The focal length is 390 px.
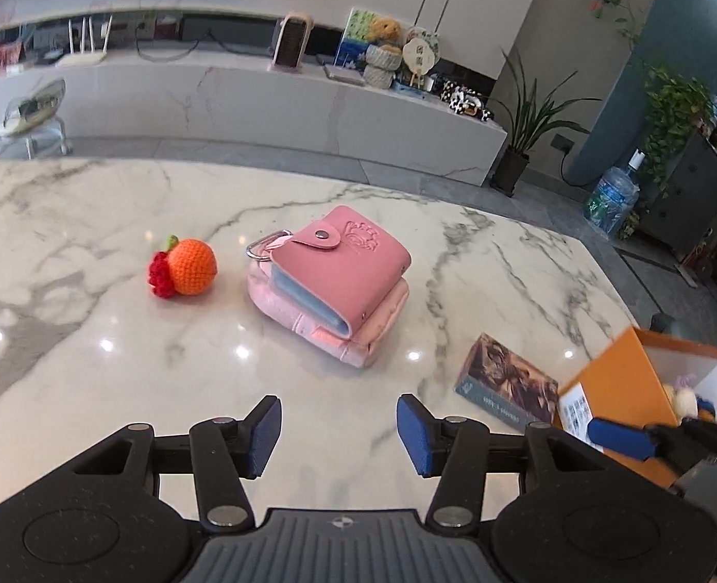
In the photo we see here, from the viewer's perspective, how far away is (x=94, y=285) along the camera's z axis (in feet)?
0.860

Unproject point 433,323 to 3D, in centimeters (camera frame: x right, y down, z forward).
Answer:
(6.9, 2.9, 35.0)

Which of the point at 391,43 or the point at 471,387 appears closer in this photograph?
the point at 471,387

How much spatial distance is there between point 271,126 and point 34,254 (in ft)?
4.062

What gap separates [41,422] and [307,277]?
0.677 feet

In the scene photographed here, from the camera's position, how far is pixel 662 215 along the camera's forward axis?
6.705 feet

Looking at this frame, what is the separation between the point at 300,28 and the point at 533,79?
4.009ft

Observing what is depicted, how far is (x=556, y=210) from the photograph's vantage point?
196.1 cm

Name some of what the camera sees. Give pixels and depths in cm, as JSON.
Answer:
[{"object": "light pink pouch", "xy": [340, 329], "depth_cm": 25.0}, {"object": "dark illustrated card box", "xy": [507, 386], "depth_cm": 28.9}, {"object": "crocheted orange fruit", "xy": [188, 267], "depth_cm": 26.5}, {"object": "pink snap card holder", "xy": [340, 270], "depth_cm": 26.6}, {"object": "orange container box", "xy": [618, 386], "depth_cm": 24.0}]

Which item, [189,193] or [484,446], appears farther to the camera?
[189,193]

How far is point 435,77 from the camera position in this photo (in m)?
1.546

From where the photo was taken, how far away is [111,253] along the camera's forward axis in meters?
0.291

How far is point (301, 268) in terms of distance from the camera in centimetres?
25.2

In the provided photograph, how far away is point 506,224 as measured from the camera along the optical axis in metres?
0.564

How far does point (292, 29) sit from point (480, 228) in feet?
3.519

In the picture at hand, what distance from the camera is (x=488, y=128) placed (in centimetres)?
152.5

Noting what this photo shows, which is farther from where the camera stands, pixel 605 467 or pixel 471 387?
pixel 471 387

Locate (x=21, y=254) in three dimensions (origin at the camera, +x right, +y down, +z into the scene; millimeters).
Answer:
(-309, -40, 253)
